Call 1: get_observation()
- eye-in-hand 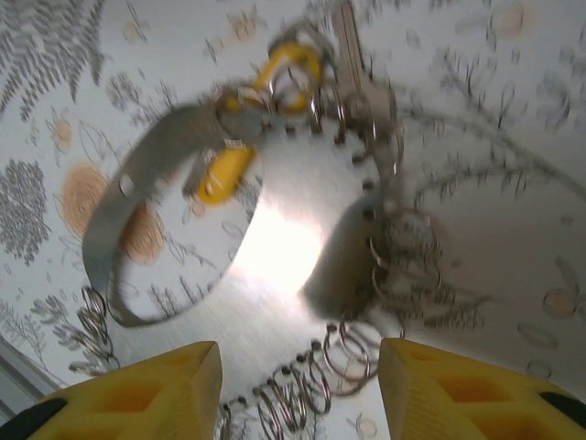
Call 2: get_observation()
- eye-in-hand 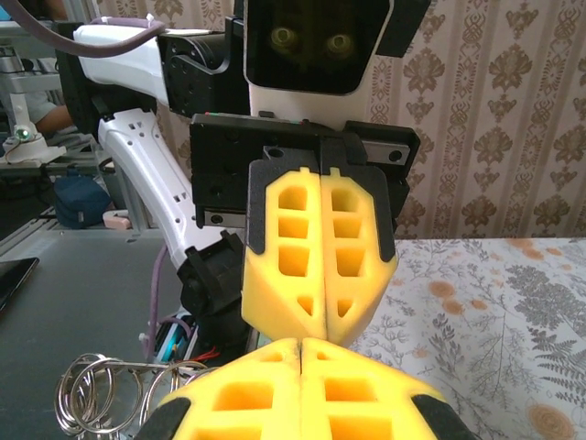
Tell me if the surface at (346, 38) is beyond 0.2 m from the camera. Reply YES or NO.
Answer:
NO
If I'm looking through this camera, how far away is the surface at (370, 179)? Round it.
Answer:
0.14 m
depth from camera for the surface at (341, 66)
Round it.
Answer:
0.13 m
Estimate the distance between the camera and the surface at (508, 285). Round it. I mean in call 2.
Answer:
0.55 m
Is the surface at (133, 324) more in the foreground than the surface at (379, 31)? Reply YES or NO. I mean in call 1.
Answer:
NO
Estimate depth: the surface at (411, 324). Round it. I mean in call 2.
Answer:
0.49 m
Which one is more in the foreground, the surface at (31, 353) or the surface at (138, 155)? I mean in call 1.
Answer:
the surface at (138, 155)
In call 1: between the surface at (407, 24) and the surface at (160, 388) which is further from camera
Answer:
the surface at (407, 24)
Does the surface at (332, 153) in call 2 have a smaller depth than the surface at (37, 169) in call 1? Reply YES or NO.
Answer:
YES
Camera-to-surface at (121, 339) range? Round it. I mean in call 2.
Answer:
0.49 m
